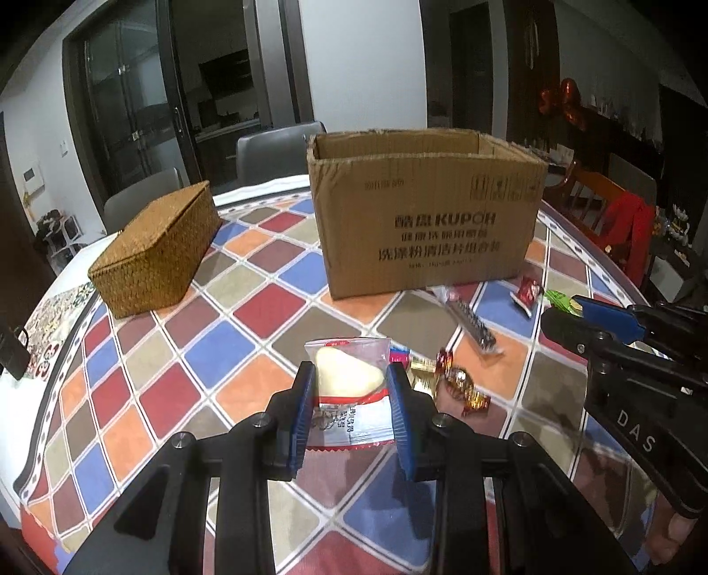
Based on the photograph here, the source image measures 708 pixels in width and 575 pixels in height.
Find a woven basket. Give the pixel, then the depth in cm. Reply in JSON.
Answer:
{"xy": [155, 256], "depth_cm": 27.5}

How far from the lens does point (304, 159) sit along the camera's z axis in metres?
0.948

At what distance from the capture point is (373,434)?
9.9 centimetres

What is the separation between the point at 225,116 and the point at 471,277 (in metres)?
3.839

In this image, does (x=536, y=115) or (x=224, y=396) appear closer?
(x=224, y=396)

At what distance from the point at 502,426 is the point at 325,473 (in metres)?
0.141

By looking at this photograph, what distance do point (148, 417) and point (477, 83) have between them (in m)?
3.464

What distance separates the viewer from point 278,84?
42.69 inches

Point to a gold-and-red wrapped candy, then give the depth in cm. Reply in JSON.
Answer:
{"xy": [463, 389], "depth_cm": 19.1}

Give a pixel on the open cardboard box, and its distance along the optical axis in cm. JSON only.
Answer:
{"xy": [424, 230], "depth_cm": 23.8}

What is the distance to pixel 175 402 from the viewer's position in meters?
0.214

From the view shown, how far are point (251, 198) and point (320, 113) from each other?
889mm

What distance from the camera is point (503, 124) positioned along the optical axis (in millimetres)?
1835

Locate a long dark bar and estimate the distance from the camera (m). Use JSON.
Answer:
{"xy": [471, 325], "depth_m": 0.234}

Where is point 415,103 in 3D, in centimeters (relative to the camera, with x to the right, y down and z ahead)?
(33.6, -103.1, 111.7)

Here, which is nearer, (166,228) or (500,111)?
(166,228)

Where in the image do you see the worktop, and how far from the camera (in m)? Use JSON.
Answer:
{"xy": [248, 309], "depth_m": 0.299}

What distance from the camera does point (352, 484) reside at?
0.526 feet

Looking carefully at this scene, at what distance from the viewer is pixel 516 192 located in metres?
0.209

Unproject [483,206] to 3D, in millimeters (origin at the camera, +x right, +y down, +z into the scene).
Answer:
(123, -88, 221)

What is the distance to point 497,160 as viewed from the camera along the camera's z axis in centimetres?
18.8

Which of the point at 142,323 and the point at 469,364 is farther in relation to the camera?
the point at 142,323
